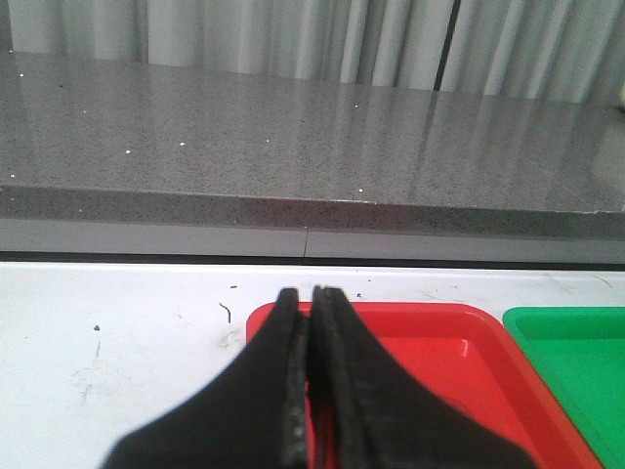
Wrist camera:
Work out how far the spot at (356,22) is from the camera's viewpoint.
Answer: Approx. 101.8 cm.
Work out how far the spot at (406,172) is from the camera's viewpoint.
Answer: Approx. 66.8 cm.
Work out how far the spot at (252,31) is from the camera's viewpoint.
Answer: Approx. 100.7 cm.
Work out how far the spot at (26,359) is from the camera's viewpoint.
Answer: Approx. 42.9 cm.
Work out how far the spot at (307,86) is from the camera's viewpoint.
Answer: Approx. 102.9 cm.
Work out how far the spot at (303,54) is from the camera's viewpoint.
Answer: Approx. 102.9 cm.
